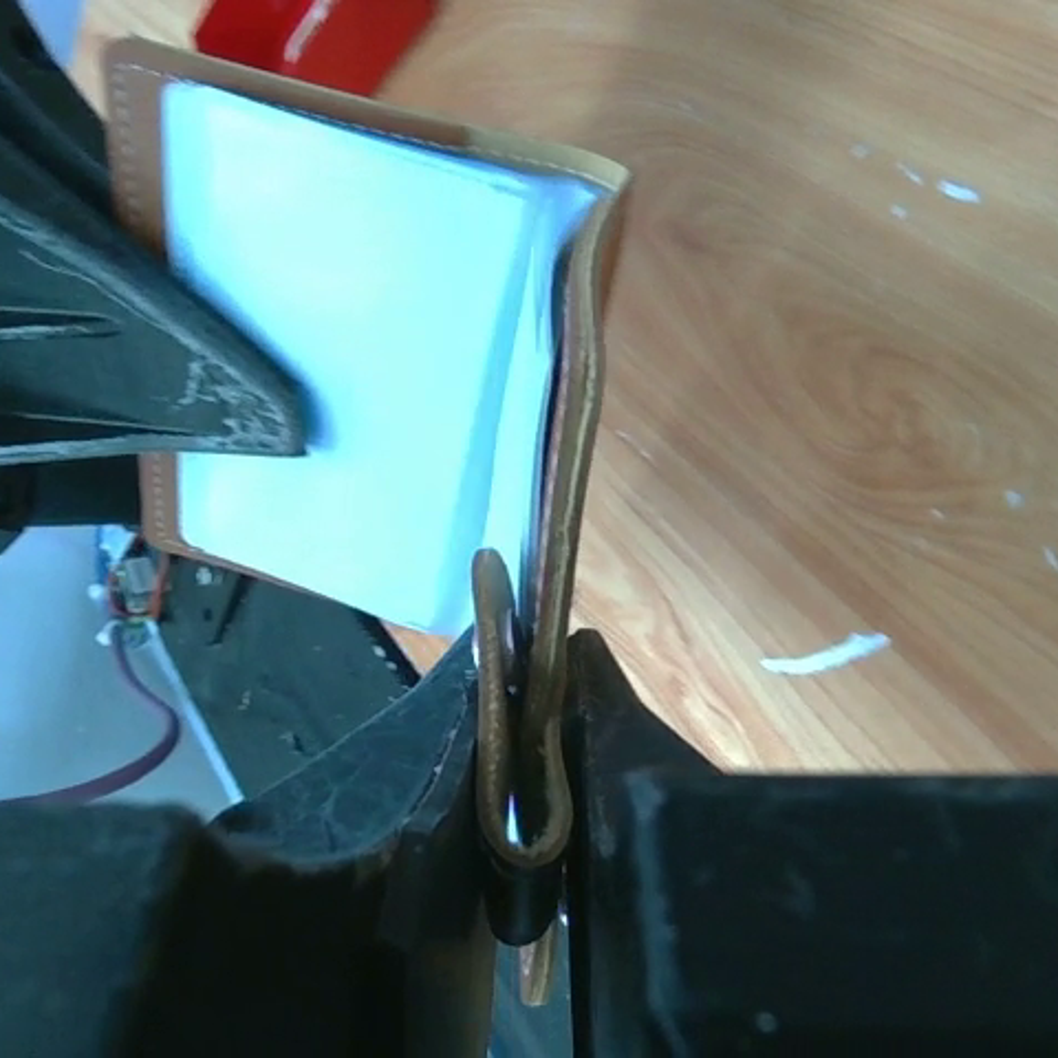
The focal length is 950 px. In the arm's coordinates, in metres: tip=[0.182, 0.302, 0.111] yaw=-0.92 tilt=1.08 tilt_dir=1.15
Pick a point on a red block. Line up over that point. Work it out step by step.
Red block: pixel (327, 42)
Spot straight below the gripper: (833, 600)
Gap right in the picture: about -0.164 m
Gap up in the picture: about 0.179 m
Picture right, in the arm's axes = (cos(yaw), sin(yaw)) = (cos(-0.92), sin(-0.92)) = (0.606, -0.796)
Picture up, in the arm's axes = (-sin(yaw), cos(yaw)) = (0.796, 0.606)
Move = gap right * picture right + gap up * picture up = -0.164 * (0.606, -0.796) + 0.179 * (0.796, 0.606) = (0.043, 0.239) m
Goal = tip + move = (0.182, 0.302) + (0.043, 0.239) = (0.225, 0.541) m
Distance to move = sqrt(0.043^2 + 0.239^2) = 0.243 m
Lined up to begin with (within 0.02 m)? 0.243 >= 0.02, so no
